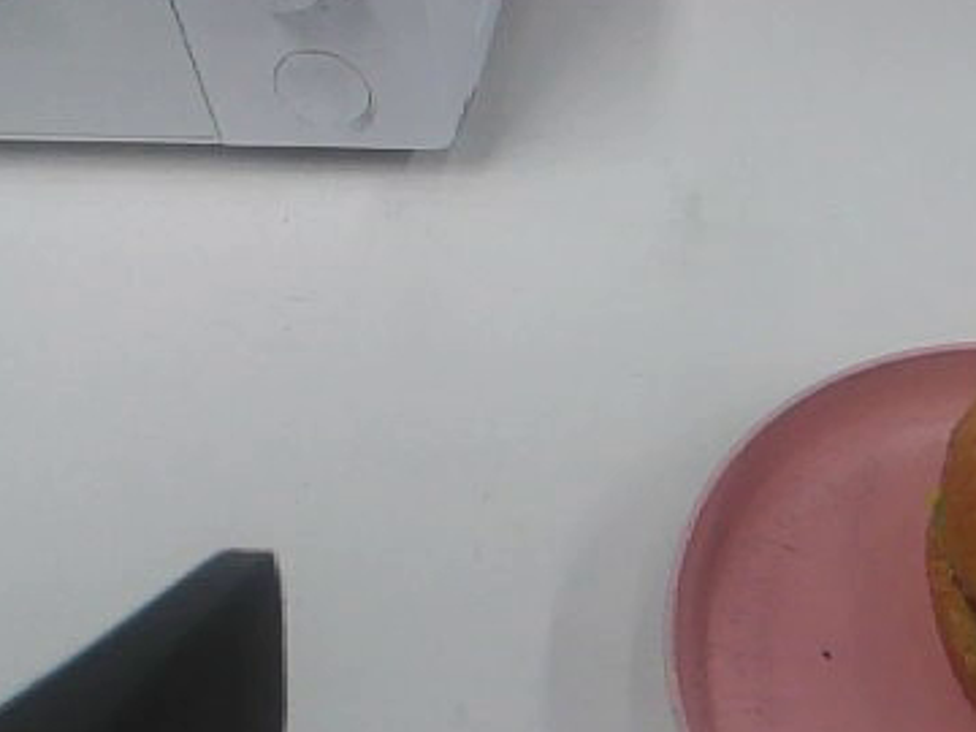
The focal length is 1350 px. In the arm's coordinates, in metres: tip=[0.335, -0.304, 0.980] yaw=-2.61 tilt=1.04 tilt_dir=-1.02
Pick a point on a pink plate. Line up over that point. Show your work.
Pink plate: pixel (809, 692)
Going straight down, the gripper lands: below the picture
Error right in the picture ≈ 0.031 m
Error up in the picture ≈ 0.102 m
Picture right, in the arm's axes = (cos(yaw), sin(yaw)) = (cos(-2.61), sin(-2.61)) = (-0.862, -0.507)
Picture up, in the arm's axes = (-sin(yaw), cos(yaw)) = (0.507, -0.862)
Move = error right · picture right + error up · picture up = 0.031 · (-0.862, -0.507) + 0.102 · (0.507, -0.862) = (0.025, -0.104) m
Target = tip + move = (0.335, -0.304) + (0.025, -0.104) = (0.360, -0.408) m
Distance to move = √(0.025² + (-0.104)²) = 0.107 m
Lined up before the move (within 0.02 m)? 0.107 ≥ 0.02, so no
